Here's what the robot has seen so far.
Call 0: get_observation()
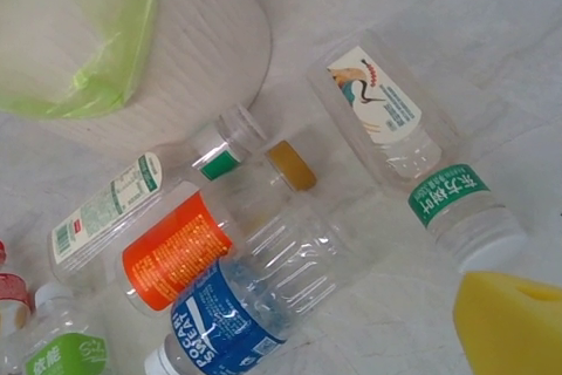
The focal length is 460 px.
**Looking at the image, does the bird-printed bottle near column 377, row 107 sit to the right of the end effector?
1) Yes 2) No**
1)

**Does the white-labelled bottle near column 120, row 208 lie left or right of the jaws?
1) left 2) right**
1)

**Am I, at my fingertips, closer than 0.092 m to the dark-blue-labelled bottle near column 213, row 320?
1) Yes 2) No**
2)

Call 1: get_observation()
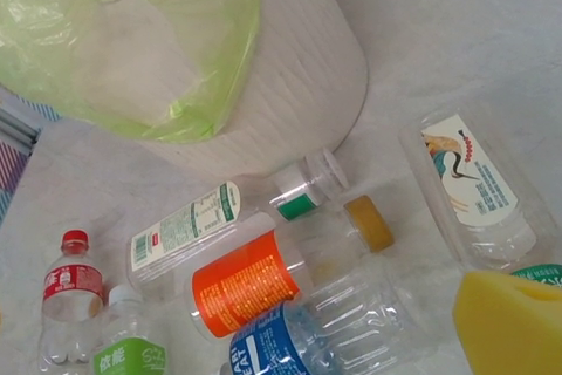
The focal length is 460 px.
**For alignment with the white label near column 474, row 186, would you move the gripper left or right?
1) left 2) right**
2)

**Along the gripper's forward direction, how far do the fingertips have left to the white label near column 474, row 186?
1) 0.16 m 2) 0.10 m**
1)

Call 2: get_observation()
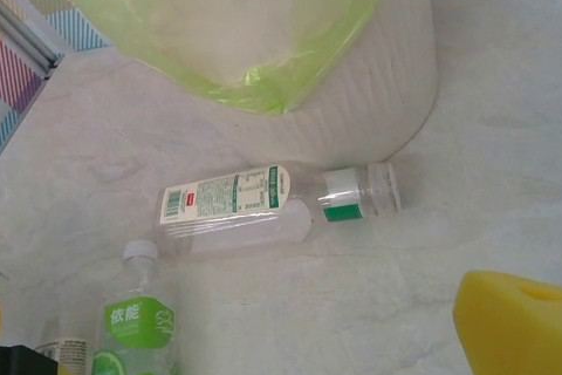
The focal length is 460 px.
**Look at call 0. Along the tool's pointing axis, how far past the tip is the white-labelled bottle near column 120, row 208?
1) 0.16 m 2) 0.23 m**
2)

